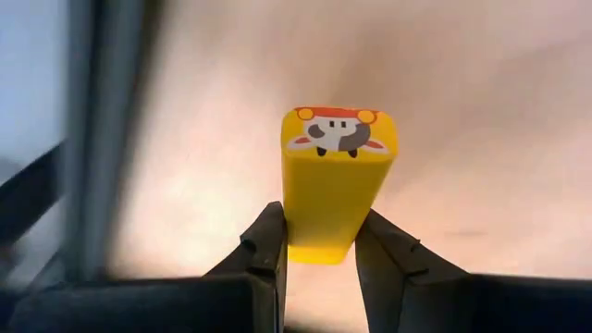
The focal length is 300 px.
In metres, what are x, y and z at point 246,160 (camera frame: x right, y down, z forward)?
(-0.024, -0.004, 0.136)

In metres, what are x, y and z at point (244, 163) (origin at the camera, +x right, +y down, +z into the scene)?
(-0.025, -0.003, 0.138)

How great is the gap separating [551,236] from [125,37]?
21.8 cm

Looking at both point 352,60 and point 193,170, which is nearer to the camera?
point 352,60

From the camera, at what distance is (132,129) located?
0.126m

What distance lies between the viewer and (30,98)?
0.121 metres

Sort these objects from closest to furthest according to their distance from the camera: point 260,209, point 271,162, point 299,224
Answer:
point 299,224, point 271,162, point 260,209

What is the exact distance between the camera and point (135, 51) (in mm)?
101

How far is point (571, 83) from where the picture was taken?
108mm

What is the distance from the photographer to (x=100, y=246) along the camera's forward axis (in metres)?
0.162

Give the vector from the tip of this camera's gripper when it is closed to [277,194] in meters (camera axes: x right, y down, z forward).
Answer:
(-0.020, -0.006, 0.040)

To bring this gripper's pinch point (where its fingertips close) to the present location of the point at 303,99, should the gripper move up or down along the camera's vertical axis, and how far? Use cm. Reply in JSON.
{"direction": "up", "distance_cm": 4.6}

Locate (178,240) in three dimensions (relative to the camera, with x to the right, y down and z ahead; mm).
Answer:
(-71, 42, 176)

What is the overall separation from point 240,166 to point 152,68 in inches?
2.11

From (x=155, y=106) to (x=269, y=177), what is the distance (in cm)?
5.7

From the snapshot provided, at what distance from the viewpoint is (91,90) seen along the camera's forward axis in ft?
0.328

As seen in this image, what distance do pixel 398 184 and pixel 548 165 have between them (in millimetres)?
65

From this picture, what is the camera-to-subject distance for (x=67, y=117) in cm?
10.7

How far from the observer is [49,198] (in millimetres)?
137

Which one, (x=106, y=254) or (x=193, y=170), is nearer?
(x=193, y=170)

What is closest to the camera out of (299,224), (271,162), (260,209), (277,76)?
(299,224)

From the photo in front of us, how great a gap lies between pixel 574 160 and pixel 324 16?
125 mm

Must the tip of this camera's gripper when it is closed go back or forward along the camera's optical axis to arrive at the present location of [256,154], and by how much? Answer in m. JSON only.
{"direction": "forward", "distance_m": 0.025}

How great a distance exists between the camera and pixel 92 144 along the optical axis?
0.377 feet

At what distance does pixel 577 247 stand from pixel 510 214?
0.055 m

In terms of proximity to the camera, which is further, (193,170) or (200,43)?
(193,170)

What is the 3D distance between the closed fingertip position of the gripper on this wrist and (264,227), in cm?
3.1
